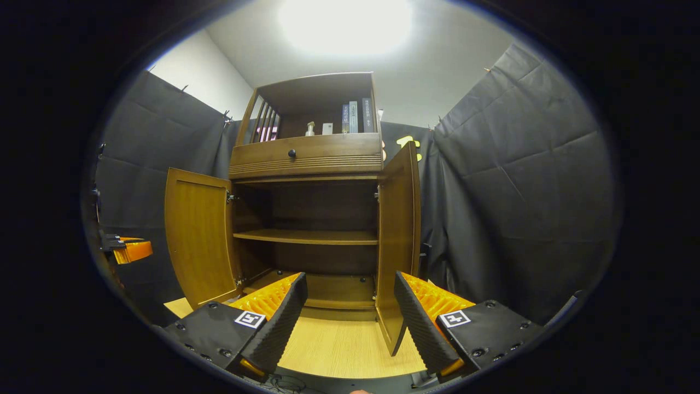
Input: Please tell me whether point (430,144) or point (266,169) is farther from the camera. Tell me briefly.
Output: It would be point (430,144).
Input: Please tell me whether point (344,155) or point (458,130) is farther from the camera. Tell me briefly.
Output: It would be point (458,130).
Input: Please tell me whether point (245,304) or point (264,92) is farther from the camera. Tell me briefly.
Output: It would be point (264,92).
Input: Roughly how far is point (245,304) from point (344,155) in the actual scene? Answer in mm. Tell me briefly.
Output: Around 523 millimetres.
